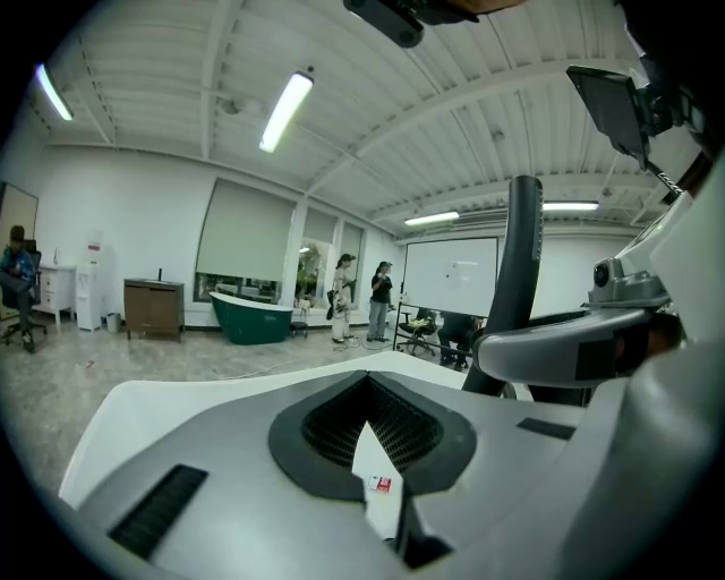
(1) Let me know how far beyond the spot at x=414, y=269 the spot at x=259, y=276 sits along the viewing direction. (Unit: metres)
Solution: 0.54 m
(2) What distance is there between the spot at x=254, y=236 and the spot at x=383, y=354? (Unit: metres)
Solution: 2.89 m
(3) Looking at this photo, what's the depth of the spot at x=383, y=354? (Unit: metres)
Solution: 1.06 m
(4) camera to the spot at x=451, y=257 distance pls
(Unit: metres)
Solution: 1.90 m
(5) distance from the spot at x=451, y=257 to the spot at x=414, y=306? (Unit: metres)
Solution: 0.77 m
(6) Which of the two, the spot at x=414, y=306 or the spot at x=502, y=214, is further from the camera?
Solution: the spot at x=502, y=214
